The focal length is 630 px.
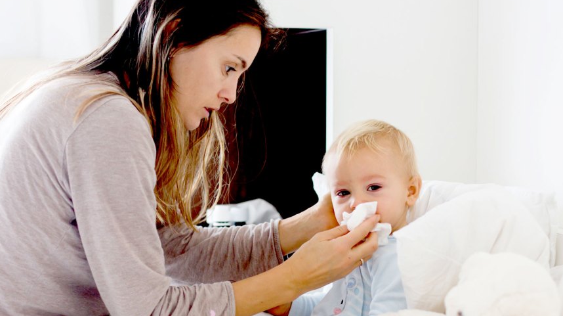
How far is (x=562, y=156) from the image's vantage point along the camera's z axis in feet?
5.03

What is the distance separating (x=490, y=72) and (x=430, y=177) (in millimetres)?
449

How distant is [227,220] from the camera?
7.35ft

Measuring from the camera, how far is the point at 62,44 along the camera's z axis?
2743mm

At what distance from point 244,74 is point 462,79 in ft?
2.68

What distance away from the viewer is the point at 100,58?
1143 millimetres

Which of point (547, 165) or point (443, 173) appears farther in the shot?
point (443, 173)

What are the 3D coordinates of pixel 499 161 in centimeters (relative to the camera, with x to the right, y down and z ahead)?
(71, 1, 204)

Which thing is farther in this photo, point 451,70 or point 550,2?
point 451,70

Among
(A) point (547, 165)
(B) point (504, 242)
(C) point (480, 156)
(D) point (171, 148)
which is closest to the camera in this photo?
(B) point (504, 242)

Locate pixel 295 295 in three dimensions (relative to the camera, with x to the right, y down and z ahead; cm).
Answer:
(3, 25, 111)

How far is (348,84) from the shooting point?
7.71ft

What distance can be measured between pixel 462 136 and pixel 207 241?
4.31 ft

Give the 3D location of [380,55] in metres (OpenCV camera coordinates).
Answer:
(0.37, -0.38, 2.36)

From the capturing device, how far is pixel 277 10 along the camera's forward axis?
229cm

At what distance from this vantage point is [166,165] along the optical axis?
1234mm

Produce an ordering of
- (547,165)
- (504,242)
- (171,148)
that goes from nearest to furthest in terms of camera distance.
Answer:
(504,242)
(171,148)
(547,165)

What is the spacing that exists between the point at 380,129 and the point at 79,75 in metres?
0.60

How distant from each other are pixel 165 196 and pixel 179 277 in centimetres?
21

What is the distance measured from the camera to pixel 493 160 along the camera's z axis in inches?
83.3

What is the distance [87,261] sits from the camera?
1038 millimetres

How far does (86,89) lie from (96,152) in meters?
0.12

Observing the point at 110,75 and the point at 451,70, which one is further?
the point at 451,70
